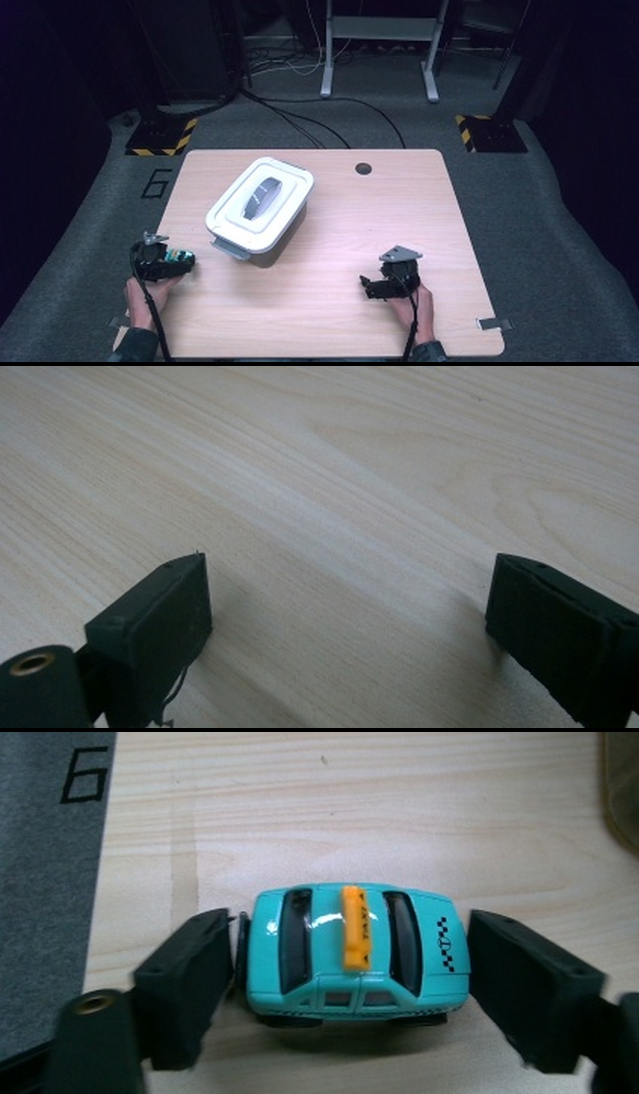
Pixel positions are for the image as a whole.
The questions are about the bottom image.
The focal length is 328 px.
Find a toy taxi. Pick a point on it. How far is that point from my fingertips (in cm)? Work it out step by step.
Where the fingertips would meet: at (347, 934), depth: about 11.4 cm
Toy taxi: at (357, 954), depth: about 7.2 cm
Forward = object depth - fingertip depth = 7.2 - 11.4 = -4.2 cm
Right of the fingertips: about -0.1 cm
Down from the fingertips: about 0.2 cm
Total distance = sqrt(forward^2 + right^2 + down^2) = sqrt((-4.2)^2 + (-0.1)^2 + 0.2^2) = 4.2 cm
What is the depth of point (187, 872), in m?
0.12
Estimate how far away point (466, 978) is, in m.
0.08
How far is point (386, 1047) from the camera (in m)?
0.10
